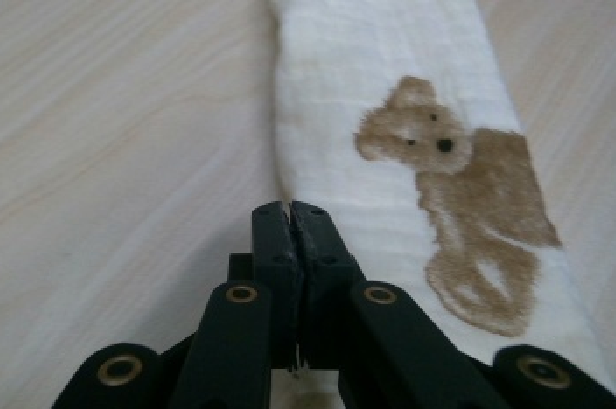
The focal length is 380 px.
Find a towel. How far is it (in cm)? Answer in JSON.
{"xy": [405, 152], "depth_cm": 13.3}
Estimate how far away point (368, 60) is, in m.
0.147
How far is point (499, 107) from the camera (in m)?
0.139
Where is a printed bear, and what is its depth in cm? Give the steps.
Pixel: (482, 203)
Endpoints: (405, 77), (530, 311)
Apparent span = √((530 − 405)² + (311 − 77)²) = 265 px
True span ≈ 9.0 cm
Depth = focal length × true span ÷ apparent span = 380 × 9.0 ÷ 265 = 12.9 cm
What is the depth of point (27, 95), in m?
0.143
